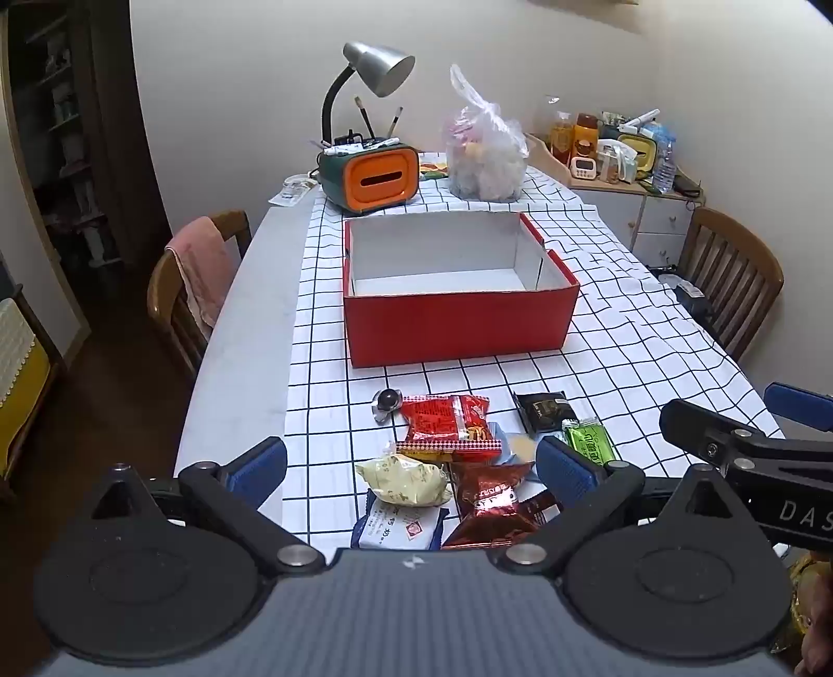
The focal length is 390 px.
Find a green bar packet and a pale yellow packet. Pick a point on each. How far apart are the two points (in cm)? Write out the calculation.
Green bar packet: at (588, 438), depth ≈ 36.9 cm
Pale yellow packet: at (400, 480), depth ≈ 31.1 cm
Difference in the image plane ≈ 19.4 cm
Depth difference = 36.9 - 31.1 = 5.8 cm
Straight-line distance = sqrt(difference in the image plane^2 + depth difference^2) = sqrt(19.4^2 + 5.8^2) = 20.2 cm
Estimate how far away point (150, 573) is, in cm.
4.6
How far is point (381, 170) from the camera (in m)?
0.762
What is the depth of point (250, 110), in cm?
95.0
